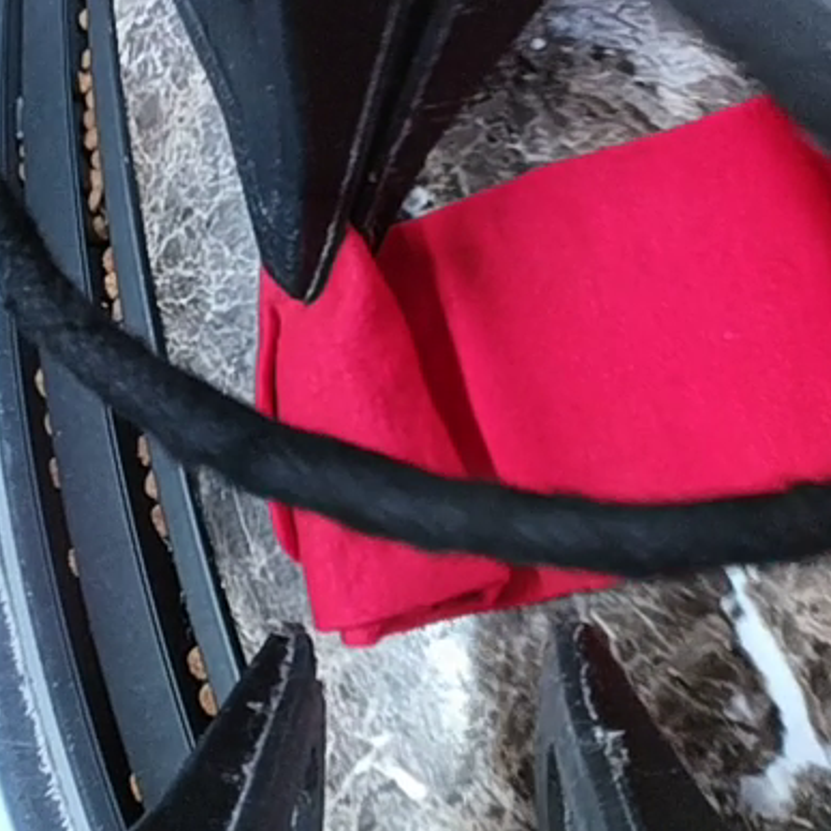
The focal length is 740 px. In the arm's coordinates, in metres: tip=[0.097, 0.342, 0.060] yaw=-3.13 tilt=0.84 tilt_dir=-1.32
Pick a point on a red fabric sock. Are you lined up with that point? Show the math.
Red fabric sock: pixel (681, 314)
Where the gripper would land if lowered vertically: (508, 622)
Error right in the picture ≈ 0.034 m
Error up in the picture ≈ 0.054 m
Picture right, in the arm's axes = (cos(yaw), sin(yaw)) = (cos(-3.13), sin(-3.13)) = (-1.000, -0.012)
Picture up, in the arm's axes = (-sin(yaw), cos(yaw)) = (0.012, -1.000)
Move = error right × picture right + error up × picture up = 0.034 × (-1.000, -0.012) + 0.054 × (0.012, -1.000) = (-0.033, -0.054) m
Target = tip + move = (0.097, 0.342) + (-0.033, -0.054) = (0.064, 0.288) m
Distance to move = √((-0.033)² + (-0.054)²) = 0.063 m
Lined up (within 0.02 m)? 0.063 ≥ 0.02, so no
